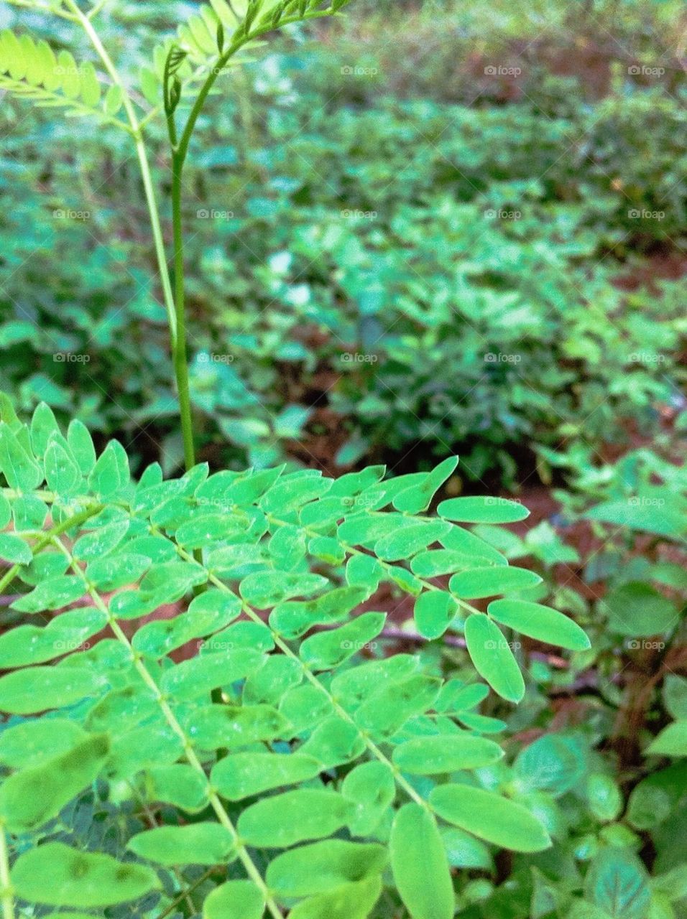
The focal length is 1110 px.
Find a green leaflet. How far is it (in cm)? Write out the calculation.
Pixel: (78, 878)
Edge pixels: (12, 872), (157, 885)
Apparent size = √((157 - 12)² + (885 - 872)²) = 146 px
True size ≈ 2.0 cm
Depth = focal length · true size / apparent size = 1110 · 2.0 / 146 = 15.2 cm
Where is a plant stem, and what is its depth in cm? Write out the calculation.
Pixel: (180, 312)
Edge pixels: (174, 153), (186, 467)
Apparent size = √((186 - 174)² + (467 - 153)²) = 314 px
True size ≈ 7.2 cm
Depth = focal length · true size / apparent size = 1110 · 7.2 / 314 = 25.5 cm
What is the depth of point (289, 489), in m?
0.220
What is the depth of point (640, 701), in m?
0.340
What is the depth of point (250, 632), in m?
0.192
